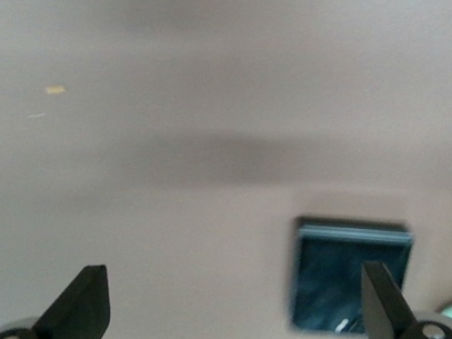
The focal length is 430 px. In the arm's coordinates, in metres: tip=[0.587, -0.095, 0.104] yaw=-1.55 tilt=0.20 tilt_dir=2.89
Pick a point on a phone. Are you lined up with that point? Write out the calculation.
Phone: at (350, 275)
Going straight down, the gripper lands at: (253, 157)
Offset right in the picture ≈ 0.062 m
Offset up in the picture ≈ -0.080 m
Picture right, in the arm's axes = (cos(yaw), sin(yaw)) = (cos(-1.55), sin(-1.55)) = (0.021, -1.000)
Picture up, in the arm's axes = (-sin(yaw), cos(yaw)) = (1.000, 0.021)
Move = offset right * picture right + offset up * picture up = 0.062 * (0.021, -1.000) + (-0.080) * (1.000, 0.021) = (-0.079, -0.064) m
Goal = tip + move = (0.587, -0.095) + (-0.079, -0.064) = (0.508, -0.159) m
Length of the move = sqrt((-0.079)^2 + (-0.064)^2) = 0.102 m
Lined up (within 0.02 m)? 0.102 >= 0.02, so no
